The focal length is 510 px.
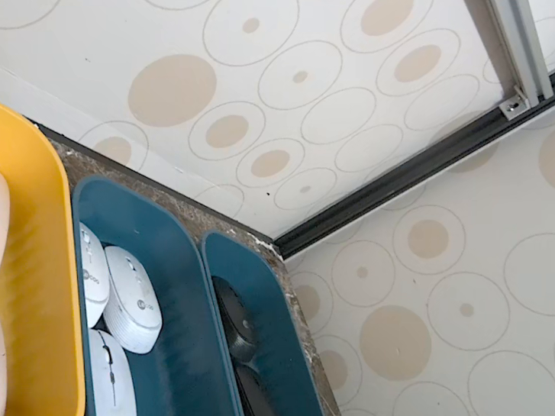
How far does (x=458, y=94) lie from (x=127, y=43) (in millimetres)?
490

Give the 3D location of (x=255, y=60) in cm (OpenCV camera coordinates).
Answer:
(-2.9, -15.7, 58.3)

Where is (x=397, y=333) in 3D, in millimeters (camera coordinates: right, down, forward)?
(172, 180, 848)

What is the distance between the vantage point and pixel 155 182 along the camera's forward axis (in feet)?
2.242

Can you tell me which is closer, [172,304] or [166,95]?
[172,304]

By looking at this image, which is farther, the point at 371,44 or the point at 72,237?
the point at 371,44

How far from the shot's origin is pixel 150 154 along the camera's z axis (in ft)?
2.108

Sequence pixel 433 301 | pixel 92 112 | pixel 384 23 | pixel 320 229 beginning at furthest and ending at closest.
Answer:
pixel 320 229, pixel 433 301, pixel 384 23, pixel 92 112

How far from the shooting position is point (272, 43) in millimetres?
573

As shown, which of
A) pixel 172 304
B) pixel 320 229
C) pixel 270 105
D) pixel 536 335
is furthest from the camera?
pixel 320 229

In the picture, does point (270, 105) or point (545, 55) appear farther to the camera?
point (545, 55)

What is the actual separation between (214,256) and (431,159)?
43.9cm

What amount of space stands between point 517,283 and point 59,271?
658mm

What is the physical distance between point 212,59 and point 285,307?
282mm

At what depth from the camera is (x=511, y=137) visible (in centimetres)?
84.5

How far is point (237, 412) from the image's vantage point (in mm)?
428

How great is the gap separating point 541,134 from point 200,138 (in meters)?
0.498

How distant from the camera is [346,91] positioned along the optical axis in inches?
27.19

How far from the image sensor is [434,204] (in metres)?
0.872

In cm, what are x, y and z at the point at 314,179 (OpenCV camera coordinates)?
(5.0, -4.3, 83.8)

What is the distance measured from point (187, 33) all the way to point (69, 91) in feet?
0.449

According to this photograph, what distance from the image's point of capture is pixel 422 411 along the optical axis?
80.7cm

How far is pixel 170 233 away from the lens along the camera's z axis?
49.6cm
